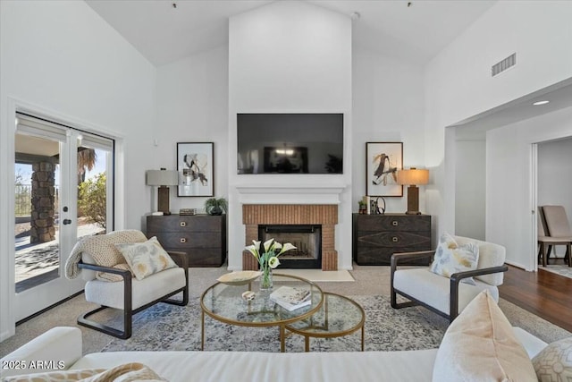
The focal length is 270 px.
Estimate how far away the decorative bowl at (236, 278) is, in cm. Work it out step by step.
Edges: (216, 279), (260, 276)
Actual span ≈ 37.7 cm
Apparent span = √((260 − 216)² + (279 − 276)²) = 44 px
Distance = focal length × actual span / apparent span = 270 × 37.7 / 44 = 231.3 cm
